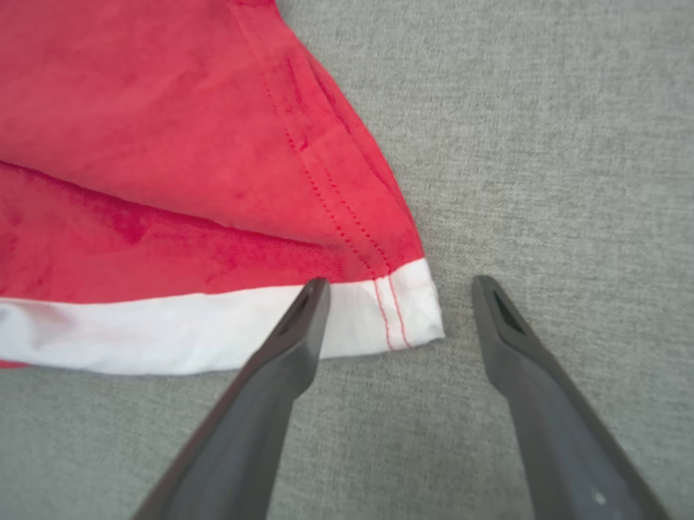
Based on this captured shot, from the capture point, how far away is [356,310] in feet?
0.35

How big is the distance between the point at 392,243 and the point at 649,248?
0.07m

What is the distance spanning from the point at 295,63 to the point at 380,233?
0.07 meters

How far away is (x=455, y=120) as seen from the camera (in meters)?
0.11

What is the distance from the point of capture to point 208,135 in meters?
0.13

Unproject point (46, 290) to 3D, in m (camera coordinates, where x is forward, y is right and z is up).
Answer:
(0.144, -0.113, -0.012)

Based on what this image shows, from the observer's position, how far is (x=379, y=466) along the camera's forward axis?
0.324 ft

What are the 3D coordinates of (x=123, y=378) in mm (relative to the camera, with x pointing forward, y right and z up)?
(138, -81, -43)

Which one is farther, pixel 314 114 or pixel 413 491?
pixel 314 114

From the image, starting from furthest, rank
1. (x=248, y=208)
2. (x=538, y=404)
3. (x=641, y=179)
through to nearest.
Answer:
(x=248, y=208)
(x=641, y=179)
(x=538, y=404)

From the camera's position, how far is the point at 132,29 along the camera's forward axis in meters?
0.15

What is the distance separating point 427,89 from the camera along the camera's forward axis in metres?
0.12

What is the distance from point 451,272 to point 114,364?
0.12 meters

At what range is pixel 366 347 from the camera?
4.10 inches

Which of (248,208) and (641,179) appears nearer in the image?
(641,179)

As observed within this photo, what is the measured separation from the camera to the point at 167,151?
0.13 metres

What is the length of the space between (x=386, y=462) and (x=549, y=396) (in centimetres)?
5.5
